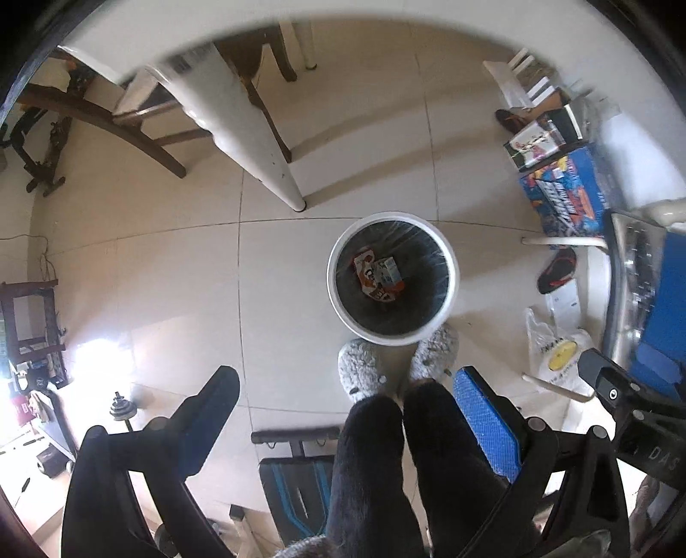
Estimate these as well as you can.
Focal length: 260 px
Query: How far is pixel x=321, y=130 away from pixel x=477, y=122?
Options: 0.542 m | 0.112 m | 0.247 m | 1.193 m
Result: 0.542 m
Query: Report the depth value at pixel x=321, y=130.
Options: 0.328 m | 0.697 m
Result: 0.697 m
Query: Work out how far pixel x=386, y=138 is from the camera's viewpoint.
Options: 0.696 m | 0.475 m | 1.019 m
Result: 0.696 m
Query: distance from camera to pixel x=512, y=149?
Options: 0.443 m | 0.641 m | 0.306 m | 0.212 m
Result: 0.641 m
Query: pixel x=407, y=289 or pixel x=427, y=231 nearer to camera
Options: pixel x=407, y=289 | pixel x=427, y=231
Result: pixel x=427, y=231
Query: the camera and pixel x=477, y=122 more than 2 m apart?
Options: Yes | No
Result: No
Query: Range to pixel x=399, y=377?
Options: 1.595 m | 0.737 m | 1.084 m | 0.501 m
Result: 0.737 m
